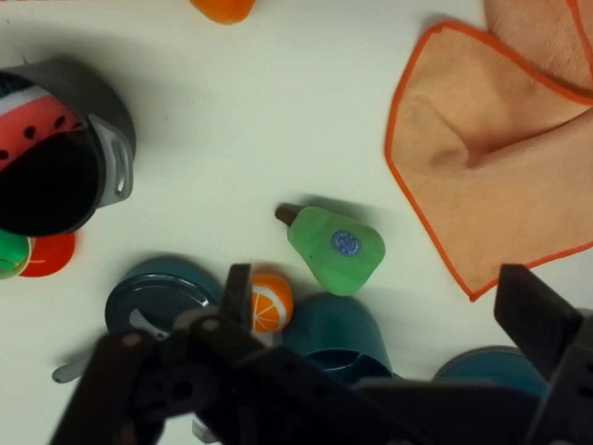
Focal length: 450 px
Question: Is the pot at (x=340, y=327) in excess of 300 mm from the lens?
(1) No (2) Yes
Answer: 2

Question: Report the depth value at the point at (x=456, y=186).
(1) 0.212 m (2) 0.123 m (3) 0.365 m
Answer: 3

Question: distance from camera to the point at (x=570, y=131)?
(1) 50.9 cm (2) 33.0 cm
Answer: 2

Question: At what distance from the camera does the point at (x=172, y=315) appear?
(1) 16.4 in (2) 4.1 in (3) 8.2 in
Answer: 1

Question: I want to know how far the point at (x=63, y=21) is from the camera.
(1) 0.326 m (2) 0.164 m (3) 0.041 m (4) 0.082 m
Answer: 1

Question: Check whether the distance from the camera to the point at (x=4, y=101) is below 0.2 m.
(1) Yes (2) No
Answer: 2

